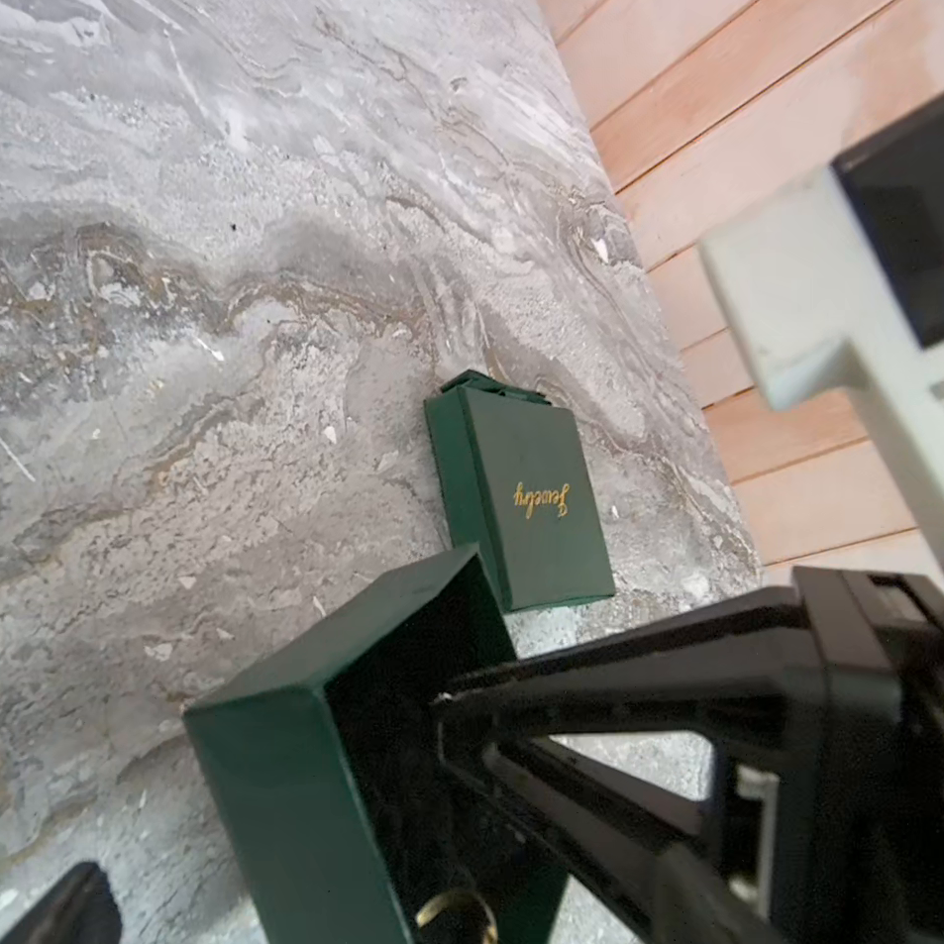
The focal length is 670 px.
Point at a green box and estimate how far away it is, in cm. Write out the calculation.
Location: (516, 485)
Endpoints: (493, 379), (542, 605)
Size in the image = √((542 − 493)² + (605 − 379)²) = 231 px
Real size ≈ 9.0 cm
Distance = focal length × real size / size in the image = 670 × 9.0 / 231 = 26.1 cm
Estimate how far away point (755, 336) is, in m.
0.10
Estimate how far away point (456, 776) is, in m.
0.15
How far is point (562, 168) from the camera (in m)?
0.44
